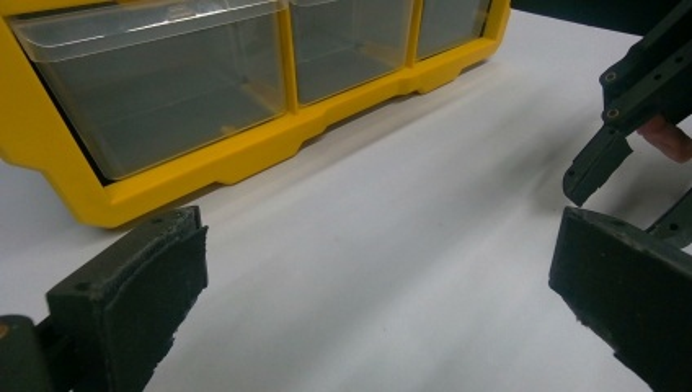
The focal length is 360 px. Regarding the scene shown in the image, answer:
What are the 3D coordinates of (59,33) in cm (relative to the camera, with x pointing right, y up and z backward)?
(-10.8, 6.2, -13.3)

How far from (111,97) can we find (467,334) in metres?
0.197

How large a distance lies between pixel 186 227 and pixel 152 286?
0.056 ft

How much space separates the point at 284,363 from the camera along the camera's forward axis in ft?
0.493

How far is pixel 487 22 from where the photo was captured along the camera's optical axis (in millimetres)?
354

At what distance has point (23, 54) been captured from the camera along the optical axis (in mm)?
130

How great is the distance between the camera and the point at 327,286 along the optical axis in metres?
0.178

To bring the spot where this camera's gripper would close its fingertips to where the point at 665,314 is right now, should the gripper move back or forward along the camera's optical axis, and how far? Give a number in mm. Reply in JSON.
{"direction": "back", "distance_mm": 52}

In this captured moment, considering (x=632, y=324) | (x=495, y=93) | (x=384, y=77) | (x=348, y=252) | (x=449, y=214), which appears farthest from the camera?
(x=495, y=93)

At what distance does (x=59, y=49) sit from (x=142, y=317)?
0.411 feet

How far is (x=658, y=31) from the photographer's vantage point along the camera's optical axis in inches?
7.01

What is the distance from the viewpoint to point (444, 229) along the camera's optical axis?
0.679 ft

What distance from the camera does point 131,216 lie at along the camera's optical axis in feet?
0.619

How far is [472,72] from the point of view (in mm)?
359

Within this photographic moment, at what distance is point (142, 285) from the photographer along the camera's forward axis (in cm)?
6.8

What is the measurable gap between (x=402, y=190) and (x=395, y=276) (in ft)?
0.219

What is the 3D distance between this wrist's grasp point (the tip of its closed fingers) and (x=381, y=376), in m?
0.076

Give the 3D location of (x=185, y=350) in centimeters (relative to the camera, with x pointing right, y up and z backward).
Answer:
(-7.0, -6.7, -15.3)

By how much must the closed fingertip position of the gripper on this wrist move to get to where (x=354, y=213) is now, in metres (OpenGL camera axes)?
(-0.004, -0.003, -0.102)

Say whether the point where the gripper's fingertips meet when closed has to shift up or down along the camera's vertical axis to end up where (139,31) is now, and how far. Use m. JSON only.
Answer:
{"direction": "up", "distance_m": 0.076}

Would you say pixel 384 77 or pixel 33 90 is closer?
pixel 33 90

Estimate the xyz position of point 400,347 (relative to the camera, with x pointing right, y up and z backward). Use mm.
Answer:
(24, -67, -156)

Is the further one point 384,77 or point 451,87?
point 451,87

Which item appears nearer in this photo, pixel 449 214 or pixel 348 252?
pixel 348 252

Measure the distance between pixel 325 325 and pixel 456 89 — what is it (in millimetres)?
260

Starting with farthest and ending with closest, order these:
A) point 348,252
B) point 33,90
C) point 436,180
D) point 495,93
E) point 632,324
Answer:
point 495,93 > point 436,180 > point 348,252 > point 33,90 > point 632,324

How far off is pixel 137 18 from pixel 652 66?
249mm
